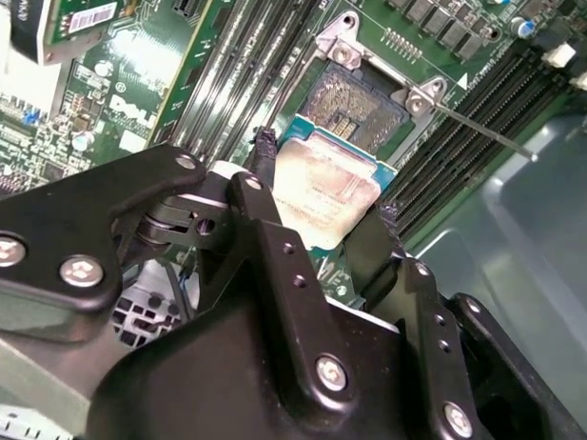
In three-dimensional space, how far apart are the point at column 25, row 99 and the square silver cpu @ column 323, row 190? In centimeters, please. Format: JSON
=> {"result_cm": 16.6}
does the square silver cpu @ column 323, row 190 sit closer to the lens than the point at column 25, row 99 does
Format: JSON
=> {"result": true}
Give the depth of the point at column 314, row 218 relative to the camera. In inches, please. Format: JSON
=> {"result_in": 6.0}
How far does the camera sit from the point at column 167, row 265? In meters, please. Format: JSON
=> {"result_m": 0.249}
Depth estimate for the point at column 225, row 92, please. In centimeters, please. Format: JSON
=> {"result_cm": 19.2}
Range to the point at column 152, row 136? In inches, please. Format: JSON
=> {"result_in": 7.0}
